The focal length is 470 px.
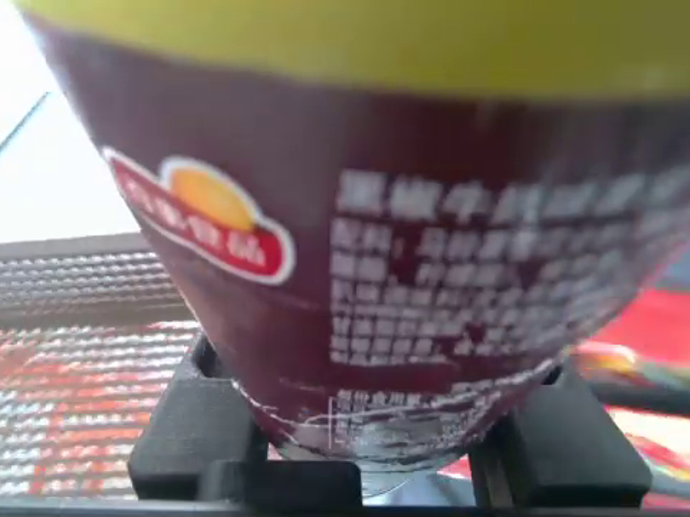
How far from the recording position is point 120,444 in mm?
331

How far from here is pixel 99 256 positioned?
1.119ft

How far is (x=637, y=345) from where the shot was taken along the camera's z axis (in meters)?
0.257

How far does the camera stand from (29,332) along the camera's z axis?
0.382 m
